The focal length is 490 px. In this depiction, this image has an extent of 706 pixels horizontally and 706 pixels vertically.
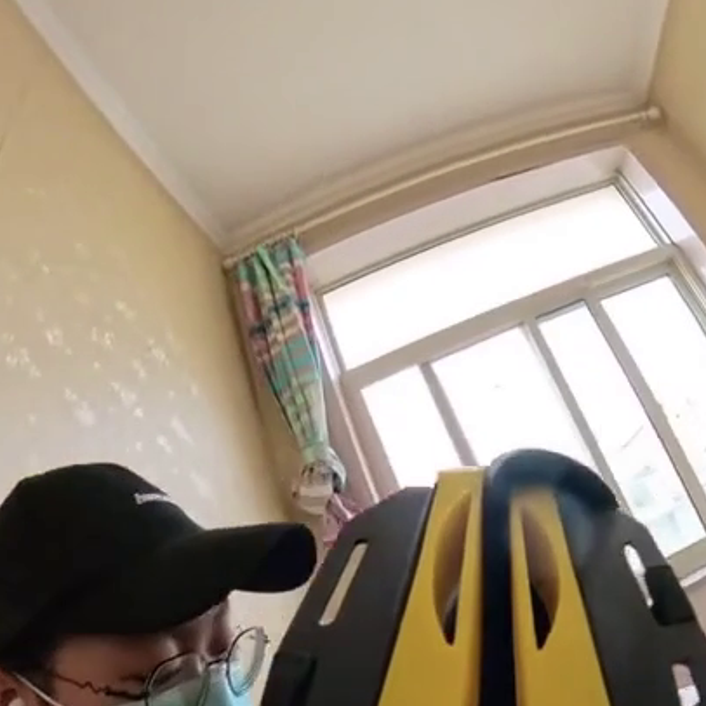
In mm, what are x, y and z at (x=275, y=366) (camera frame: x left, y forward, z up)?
(370, 2387, -55)

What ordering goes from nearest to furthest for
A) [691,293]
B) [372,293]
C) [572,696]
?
[572,696] < [691,293] < [372,293]

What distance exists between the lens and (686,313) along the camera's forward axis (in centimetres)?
200.6

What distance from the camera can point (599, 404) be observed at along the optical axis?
6.442 ft

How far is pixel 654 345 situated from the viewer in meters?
1.994

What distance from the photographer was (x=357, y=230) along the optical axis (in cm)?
268.4

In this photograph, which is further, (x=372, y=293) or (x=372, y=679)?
(x=372, y=293)

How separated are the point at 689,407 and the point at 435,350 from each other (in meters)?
1.250

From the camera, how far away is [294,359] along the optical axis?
2357mm

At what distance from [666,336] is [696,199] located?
0.784 metres

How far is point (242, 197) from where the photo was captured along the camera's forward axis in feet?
8.677

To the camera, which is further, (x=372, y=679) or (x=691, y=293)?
(x=691, y=293)

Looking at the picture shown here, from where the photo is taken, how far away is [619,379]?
1.980m

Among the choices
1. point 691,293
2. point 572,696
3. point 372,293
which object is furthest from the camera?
point 372,293

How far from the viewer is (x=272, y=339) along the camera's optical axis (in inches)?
96.43

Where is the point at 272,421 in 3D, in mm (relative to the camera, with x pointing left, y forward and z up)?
(386, 2328, -310)

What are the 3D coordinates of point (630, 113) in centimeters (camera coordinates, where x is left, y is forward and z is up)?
(-145.0, 240.4, 147.1)

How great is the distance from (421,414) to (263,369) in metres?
0.800

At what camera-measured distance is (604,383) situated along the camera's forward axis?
78.89 inches

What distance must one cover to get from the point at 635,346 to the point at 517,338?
58.1cm

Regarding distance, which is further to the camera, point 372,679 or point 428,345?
point 428,345

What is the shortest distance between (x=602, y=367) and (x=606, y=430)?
317 mm

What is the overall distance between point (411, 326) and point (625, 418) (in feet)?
3.924
